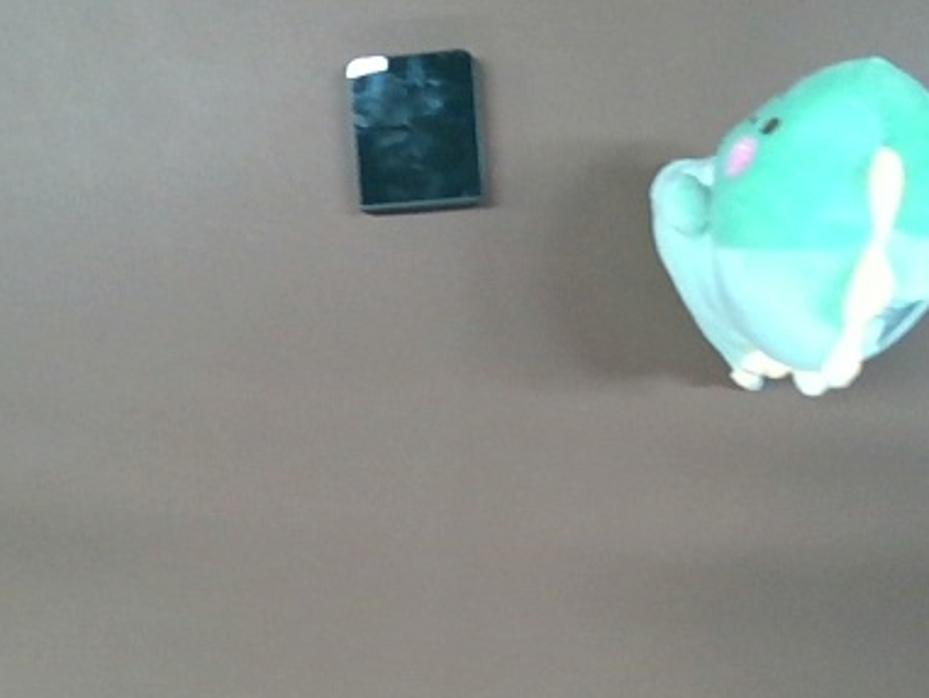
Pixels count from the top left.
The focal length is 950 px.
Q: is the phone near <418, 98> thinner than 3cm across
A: nope
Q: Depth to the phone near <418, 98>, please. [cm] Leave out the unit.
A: 53.3
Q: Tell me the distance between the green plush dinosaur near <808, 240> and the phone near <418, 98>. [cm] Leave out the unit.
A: 24.8
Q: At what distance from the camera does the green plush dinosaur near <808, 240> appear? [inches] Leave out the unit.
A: 14.8
